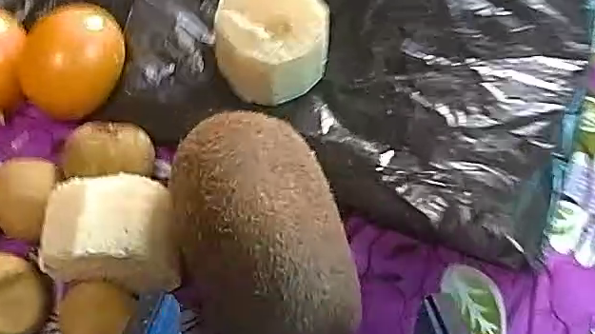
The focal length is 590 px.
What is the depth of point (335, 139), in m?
0.171
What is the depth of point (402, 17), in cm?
19.0
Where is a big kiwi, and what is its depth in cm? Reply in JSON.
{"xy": [266, 234], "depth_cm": 11.8}
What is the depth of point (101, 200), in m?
0.138
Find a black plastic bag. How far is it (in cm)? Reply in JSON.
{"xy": [393, 58], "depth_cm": 18.2}
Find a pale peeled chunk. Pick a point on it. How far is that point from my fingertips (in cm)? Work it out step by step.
Where the fingertips would meet: at (302, 319), depth ≈ 12.9 cm
Pale peeled chunk: at (109, 234), depth ≈ 13.5 cm
Ahead = object depth − fingertip depth = 13.5 − 12.9 = 0.6 cm
Right of the fingertips ≈ -4.7 cm
Down from the fingertips ≈ -1.8 cm
Distance = √(ahead² + right² + down²) = √(0.6² + (-4.7)² + (-1.8)²) = 5.1 cm
